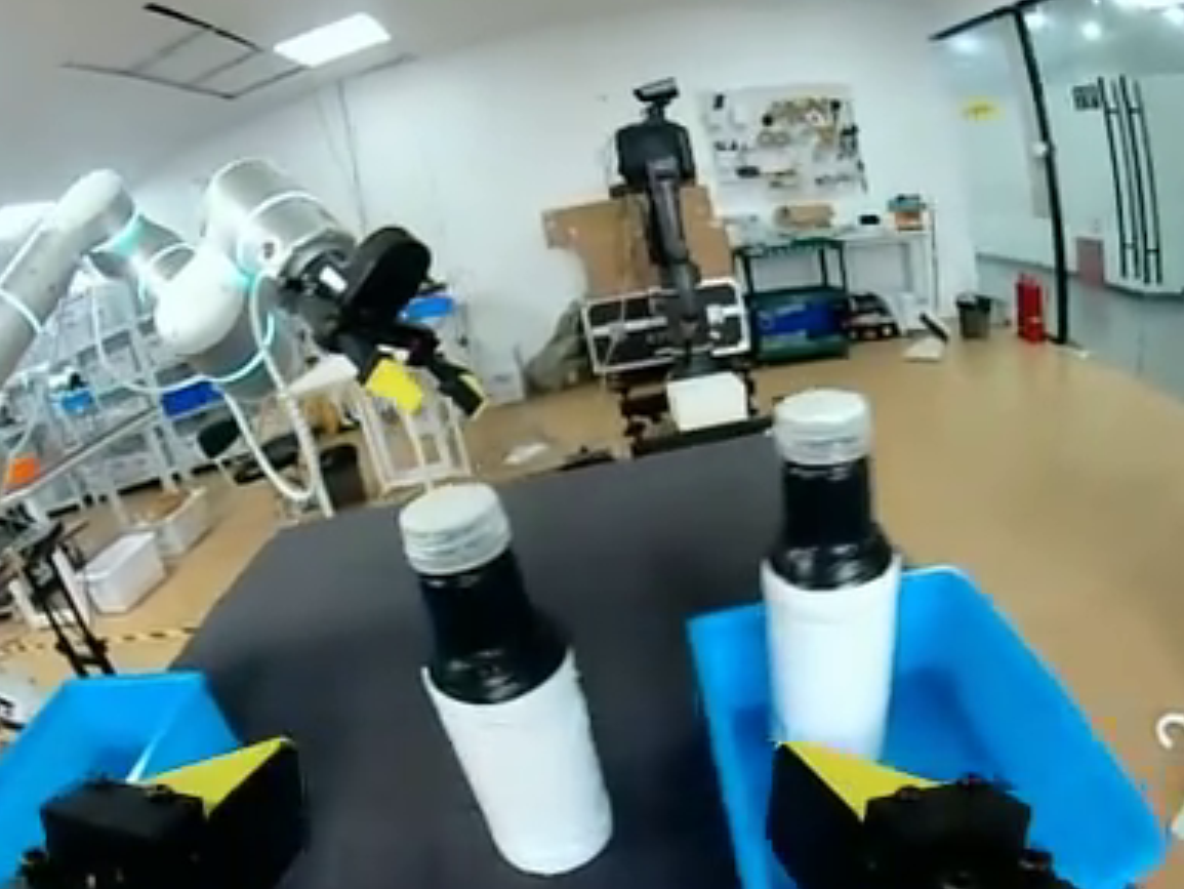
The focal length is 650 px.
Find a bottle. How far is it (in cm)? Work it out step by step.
Pixel: (499, 675)
Edges: (437, 708), (570, 650)
Apparent size = √((570 - 437)² + (708 - 650)²) = 145 px
Actual size ≈ 6.0 cm
Depth = focal length × actual size / apparent size = 650 × 6.0 / 145 = 26.9 cm
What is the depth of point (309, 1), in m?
2.268
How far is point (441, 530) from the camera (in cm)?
23.1
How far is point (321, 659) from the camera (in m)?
0.528
